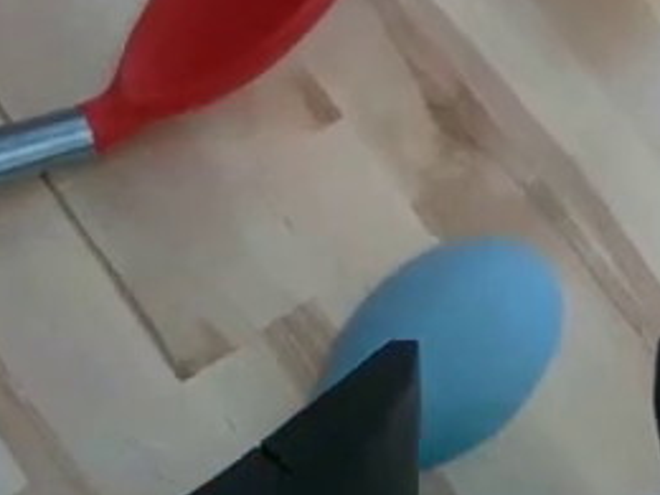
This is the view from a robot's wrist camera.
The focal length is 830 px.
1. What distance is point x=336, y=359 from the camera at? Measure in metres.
About 0.245 m.
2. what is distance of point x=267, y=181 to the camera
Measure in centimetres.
26.2 cm.
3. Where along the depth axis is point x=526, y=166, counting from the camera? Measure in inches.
Estimated at 10.9 in.
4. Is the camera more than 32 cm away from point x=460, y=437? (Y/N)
N
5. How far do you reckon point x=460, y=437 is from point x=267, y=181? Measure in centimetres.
9.7 cm
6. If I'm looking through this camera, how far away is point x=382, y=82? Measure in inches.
That's 11.0 in.
